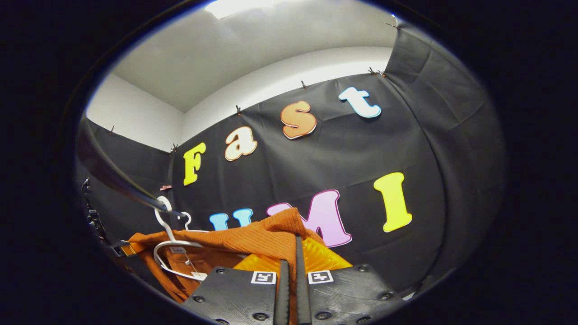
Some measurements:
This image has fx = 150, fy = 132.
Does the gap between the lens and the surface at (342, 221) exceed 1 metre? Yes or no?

No

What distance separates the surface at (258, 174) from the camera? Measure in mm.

About 726 millimetres

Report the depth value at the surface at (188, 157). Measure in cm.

About 93.5 centimetres

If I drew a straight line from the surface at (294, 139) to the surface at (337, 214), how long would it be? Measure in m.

About 0.463 metres

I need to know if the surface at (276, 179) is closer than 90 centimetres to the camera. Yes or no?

Yes

